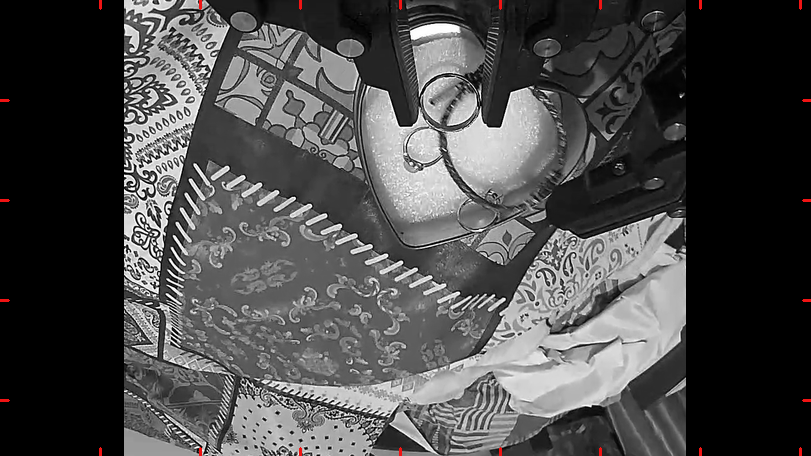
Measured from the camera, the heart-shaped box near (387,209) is 15 cm away.
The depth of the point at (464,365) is 38 cm.
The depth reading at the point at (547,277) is 24 cm.
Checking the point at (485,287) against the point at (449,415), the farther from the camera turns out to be the point at (449,415).
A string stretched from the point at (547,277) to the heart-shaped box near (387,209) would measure 15 cm.
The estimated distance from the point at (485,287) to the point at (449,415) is 72 cm.
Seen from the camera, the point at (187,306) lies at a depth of 23 cm.
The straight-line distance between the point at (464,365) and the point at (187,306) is 29 cm.
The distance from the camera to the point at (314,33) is 7 cm.
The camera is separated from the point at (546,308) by 24 cm.
